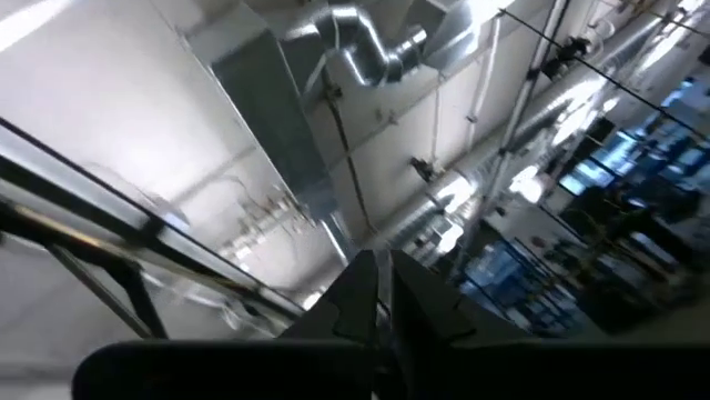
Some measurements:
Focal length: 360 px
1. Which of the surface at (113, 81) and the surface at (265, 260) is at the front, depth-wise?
The surface at (113, 81).
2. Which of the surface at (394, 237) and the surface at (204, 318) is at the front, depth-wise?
The surface at (204, 318).
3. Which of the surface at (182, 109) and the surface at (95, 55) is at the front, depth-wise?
The surface at (95, 55).
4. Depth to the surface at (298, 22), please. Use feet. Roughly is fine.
6 feet.
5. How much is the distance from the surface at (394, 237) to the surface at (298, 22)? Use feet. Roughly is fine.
11 feet.
